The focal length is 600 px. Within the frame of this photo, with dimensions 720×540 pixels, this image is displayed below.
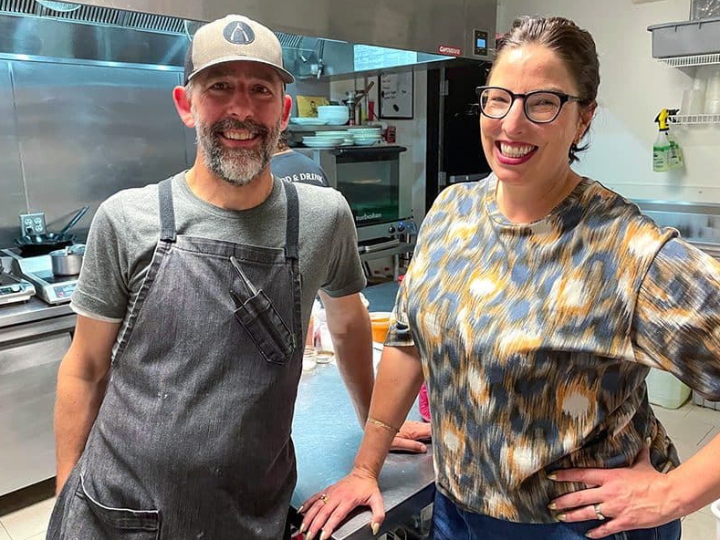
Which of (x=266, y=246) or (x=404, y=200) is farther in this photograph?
(x=404, y=200)

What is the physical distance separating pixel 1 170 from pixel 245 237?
2.18m

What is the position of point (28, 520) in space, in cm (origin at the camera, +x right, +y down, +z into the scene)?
(-131, 99, 237)

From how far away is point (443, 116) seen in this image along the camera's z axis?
4.18 meters

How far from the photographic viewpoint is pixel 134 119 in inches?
119

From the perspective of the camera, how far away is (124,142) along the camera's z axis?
3.02 metres

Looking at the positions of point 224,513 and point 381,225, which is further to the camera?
point 381,225

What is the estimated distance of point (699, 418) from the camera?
3182 mm

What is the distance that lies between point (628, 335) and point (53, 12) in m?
2.35

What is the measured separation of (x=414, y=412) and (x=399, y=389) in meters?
0.29

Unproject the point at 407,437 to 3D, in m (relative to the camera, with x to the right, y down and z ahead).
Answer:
(0.10, 0.35, 1.27)

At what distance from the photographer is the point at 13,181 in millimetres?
2683

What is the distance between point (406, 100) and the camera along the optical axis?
4.43 meters

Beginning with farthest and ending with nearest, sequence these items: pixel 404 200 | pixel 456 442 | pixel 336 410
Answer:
pixel 404 200
pixel 336 410
pixel 456 442

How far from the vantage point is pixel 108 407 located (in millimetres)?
1002

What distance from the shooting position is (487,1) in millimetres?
2733

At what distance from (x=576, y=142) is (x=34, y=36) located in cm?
249

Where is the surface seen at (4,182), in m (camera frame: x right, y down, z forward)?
(-1.58, -0.39, 2.66)

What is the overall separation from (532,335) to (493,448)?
197mm

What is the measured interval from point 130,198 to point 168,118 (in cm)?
233

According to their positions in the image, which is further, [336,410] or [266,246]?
[336,410]

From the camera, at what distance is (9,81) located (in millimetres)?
2619

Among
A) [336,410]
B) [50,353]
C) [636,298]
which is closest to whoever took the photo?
[636,298]
